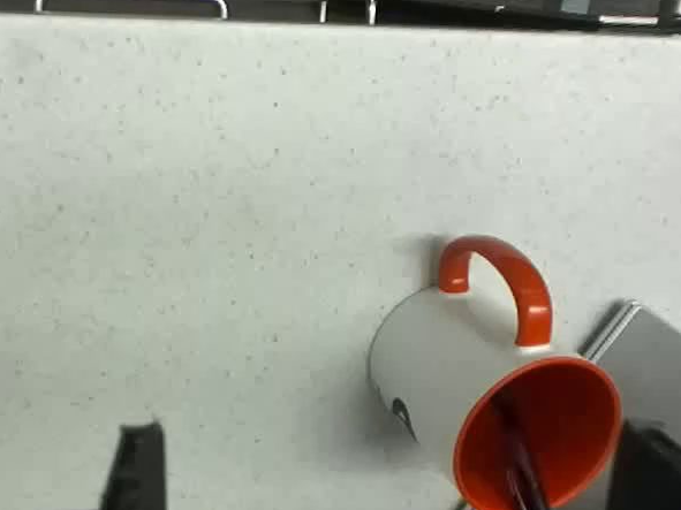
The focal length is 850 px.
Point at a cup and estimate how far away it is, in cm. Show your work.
Position in the image: (466, 358)
Opposite edges: (423, 290), (585, 486)
Size in pixels = sqrt((585 - 423)**2 + (486 - 290)**2) = 254 px
Real size ~ 12.4 cm
Depth = focal length * real size / size in pixels = 850 * 12.4 / 254 = 41.5 cm
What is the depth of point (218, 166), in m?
0.396
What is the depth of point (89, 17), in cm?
35.8
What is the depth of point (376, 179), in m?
0.416
